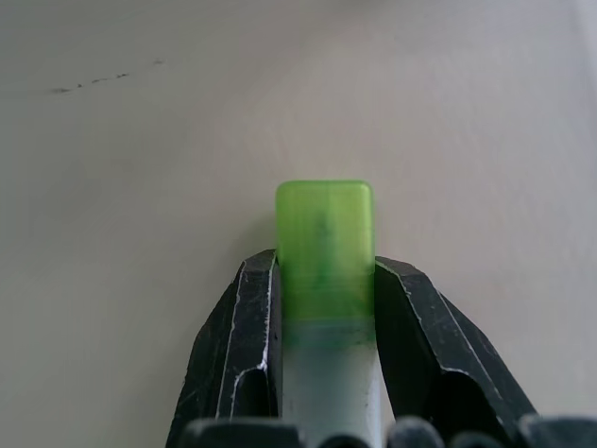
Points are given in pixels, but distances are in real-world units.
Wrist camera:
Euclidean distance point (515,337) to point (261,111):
100 mm
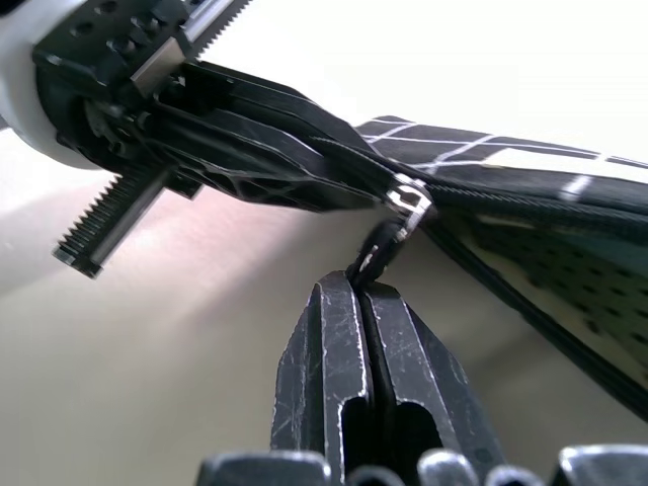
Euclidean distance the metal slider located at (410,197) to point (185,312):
121 mm
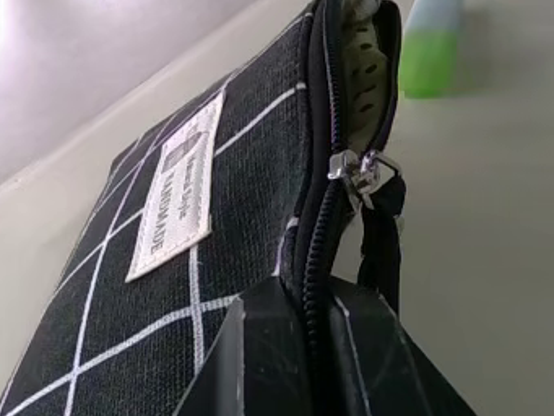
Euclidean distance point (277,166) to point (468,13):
255 mm
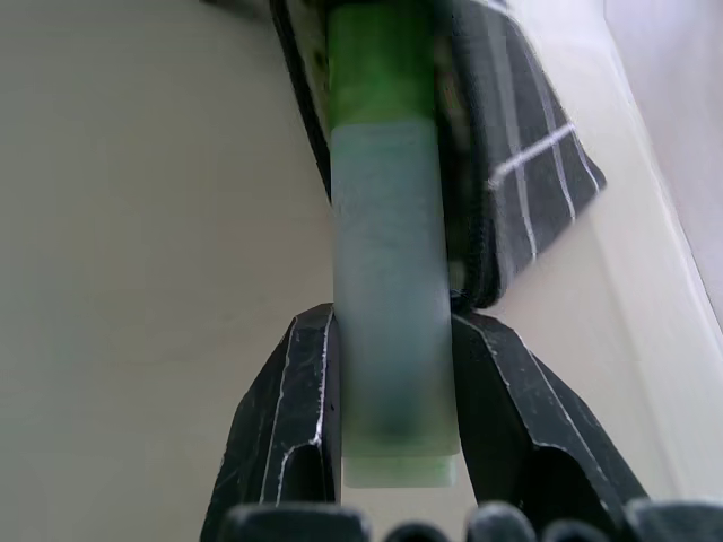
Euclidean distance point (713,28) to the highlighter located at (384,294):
309 mm
